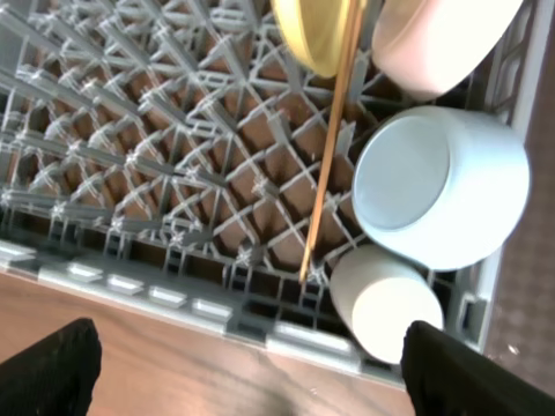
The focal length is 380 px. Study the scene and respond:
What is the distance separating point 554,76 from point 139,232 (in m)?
0.403

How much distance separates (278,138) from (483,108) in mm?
168

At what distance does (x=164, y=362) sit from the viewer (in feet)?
1.240

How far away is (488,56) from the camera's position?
1.022 feet

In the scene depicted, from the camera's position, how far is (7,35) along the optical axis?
0.369 meters

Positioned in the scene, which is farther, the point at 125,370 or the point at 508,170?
the point at 125,370

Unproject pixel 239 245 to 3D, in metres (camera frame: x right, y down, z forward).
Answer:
(-0.037, 0.036, 0.358)

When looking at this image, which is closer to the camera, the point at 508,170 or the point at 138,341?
the point at 508,170

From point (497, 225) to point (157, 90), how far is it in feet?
1.022

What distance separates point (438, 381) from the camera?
0.081 meters

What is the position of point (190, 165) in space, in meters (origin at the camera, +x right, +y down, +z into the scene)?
(-0.087, -0.042, 0.367)

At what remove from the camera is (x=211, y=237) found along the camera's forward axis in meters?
0.359

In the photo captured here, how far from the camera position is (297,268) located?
35.2cm

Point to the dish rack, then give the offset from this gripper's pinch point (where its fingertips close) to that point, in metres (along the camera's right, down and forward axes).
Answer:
(139, 173), offset (-0.132, -0.069, 0.277)

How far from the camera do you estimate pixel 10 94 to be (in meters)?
0.390

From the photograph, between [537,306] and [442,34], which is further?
[537,306]

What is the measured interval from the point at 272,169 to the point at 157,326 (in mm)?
201

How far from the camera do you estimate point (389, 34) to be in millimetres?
276
